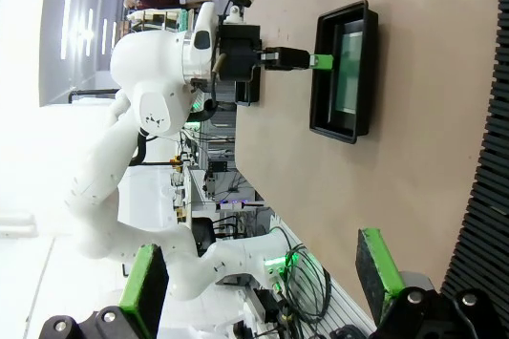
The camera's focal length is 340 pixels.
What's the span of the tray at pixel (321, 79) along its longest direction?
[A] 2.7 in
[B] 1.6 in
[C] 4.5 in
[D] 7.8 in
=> D
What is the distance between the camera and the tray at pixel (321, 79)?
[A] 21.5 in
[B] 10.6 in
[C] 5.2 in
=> A
